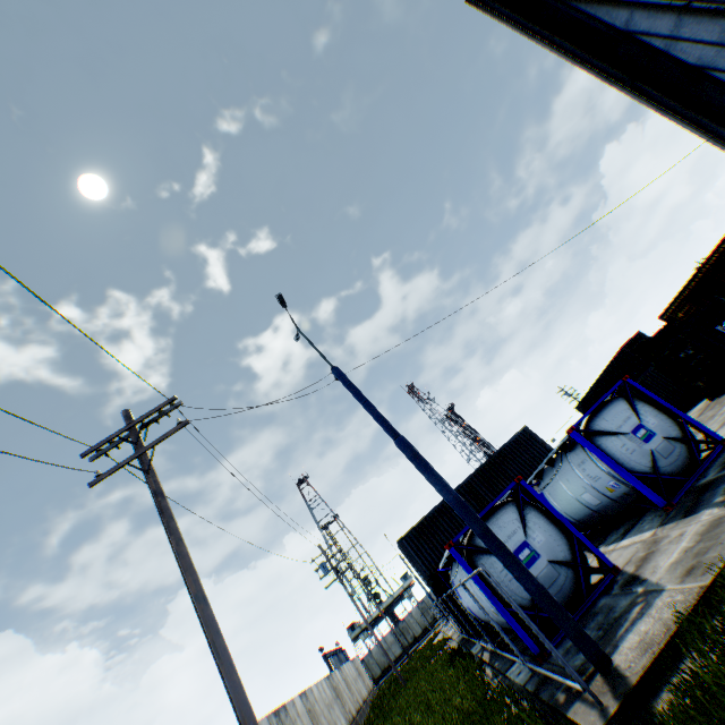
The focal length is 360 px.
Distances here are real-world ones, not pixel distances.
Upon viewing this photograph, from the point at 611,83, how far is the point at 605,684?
37.6ft

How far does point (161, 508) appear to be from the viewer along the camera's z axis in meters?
7.42

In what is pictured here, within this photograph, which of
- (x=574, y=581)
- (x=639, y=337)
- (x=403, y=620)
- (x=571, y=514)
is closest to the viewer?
(x=574, y=581)

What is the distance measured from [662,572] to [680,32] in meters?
10.4

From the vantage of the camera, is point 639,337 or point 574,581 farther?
point 639,337

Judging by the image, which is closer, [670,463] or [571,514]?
[670,463]

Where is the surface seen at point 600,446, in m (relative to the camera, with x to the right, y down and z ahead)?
(7.15, 2.53, 10.87)

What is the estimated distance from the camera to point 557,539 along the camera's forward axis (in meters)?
9.59

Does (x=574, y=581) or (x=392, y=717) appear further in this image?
(x=392, y=717)

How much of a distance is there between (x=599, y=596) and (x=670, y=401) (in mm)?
20357

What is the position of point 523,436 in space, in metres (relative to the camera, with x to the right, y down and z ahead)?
(11.47, 5.27, 25.77)

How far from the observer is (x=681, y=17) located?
6.91m

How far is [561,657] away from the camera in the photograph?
5.43m

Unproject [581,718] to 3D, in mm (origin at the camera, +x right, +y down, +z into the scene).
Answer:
(3151, 5121, 5211)

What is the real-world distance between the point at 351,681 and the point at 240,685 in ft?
102

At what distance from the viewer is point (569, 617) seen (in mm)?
6164

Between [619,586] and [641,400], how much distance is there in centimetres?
602

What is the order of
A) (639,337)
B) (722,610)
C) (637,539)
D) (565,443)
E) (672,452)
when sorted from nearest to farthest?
(722,610) < (637,539) < (672,452) < (565,443) < (639,337)

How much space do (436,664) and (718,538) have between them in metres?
17.4

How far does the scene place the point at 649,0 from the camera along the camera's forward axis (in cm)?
712

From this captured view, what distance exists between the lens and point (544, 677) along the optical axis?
24.2 ft

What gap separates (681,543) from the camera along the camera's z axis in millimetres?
7312

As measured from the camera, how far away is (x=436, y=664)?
1839 cm
